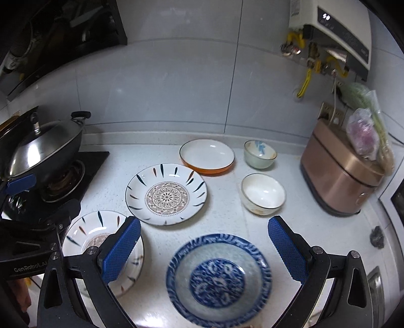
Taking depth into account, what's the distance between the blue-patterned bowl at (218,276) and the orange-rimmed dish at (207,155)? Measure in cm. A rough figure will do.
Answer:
approx. 37 centimetres
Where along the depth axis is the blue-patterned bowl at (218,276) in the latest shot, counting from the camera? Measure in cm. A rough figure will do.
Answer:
approx. 23 centimetres
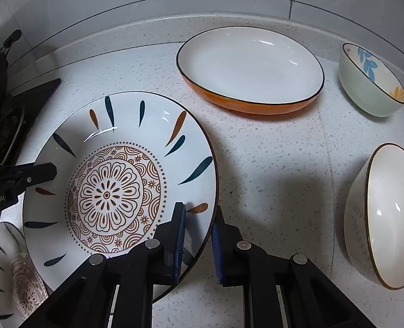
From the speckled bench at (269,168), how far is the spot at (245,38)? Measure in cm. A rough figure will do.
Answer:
approx. 22 centimetres
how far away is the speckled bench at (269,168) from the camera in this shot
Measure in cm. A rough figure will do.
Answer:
approx. 17 centimetres
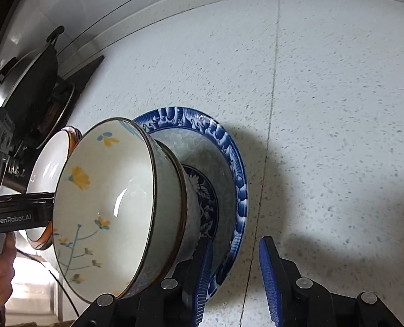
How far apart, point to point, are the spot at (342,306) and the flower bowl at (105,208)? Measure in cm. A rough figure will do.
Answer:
approx. 17 centimetres
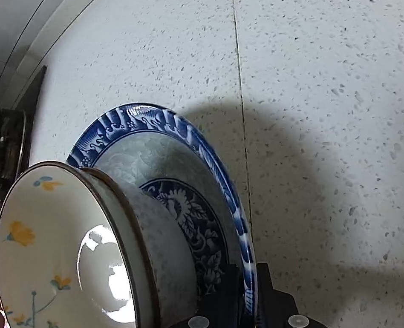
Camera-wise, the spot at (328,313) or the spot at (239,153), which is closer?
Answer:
the spot at (328,313)
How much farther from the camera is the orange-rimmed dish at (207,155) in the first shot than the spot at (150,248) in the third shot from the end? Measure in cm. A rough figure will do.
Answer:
43 centimetres
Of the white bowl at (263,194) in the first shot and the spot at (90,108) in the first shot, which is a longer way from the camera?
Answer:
the spot at (90,108) in the first shot
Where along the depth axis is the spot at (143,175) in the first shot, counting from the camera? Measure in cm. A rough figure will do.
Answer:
approx. 40 centimetres
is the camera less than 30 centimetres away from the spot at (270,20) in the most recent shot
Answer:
yes
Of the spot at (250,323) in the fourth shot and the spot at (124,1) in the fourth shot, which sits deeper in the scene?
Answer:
the spot at (124,1) in the fourth shot
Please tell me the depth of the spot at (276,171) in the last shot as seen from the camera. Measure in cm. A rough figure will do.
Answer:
approx. 13 centimetres
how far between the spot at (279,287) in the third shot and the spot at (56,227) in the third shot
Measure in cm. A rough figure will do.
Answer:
approx. 15 centimetres
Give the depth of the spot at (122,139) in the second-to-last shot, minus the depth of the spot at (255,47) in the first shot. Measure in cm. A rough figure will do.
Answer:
-23 centimetres
